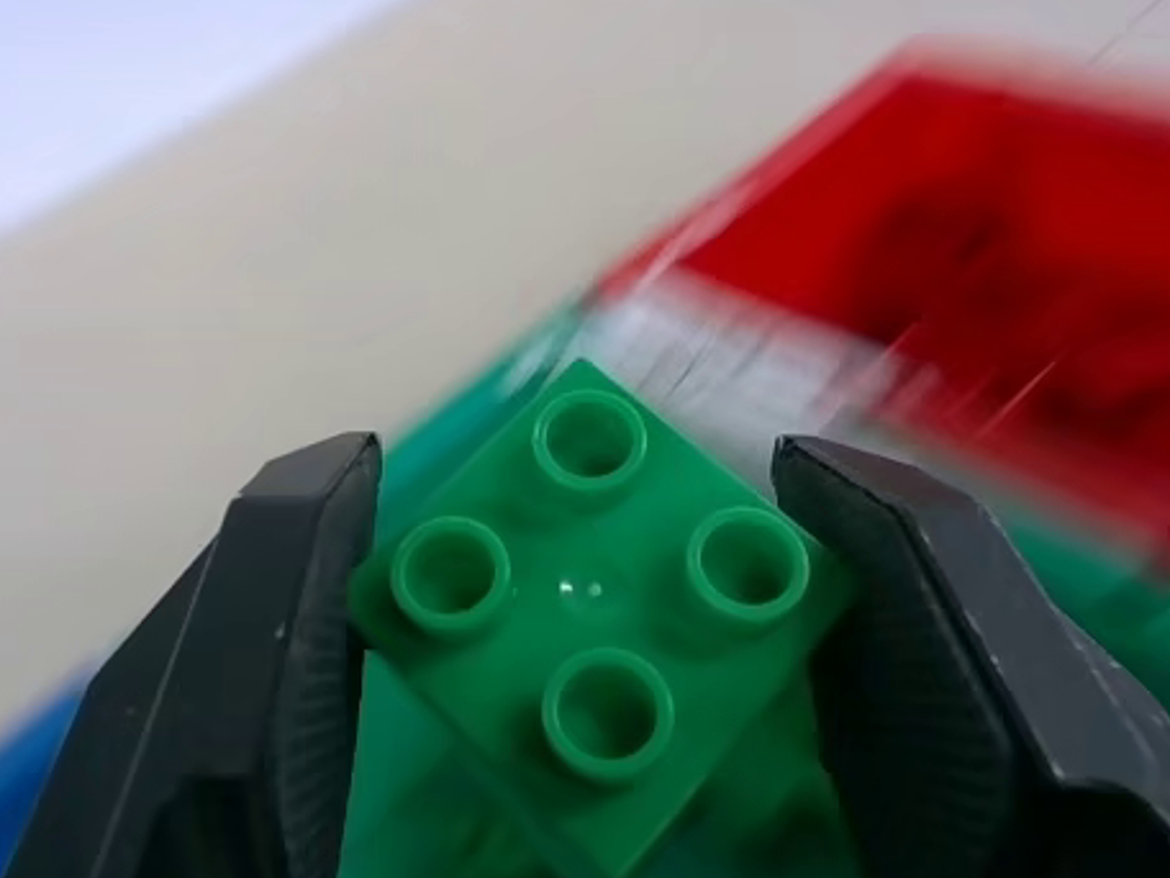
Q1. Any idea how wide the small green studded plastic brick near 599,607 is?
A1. Around 3.2 centimetres across.

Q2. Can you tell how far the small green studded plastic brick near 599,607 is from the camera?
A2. It's about 8.2 centimetres away.

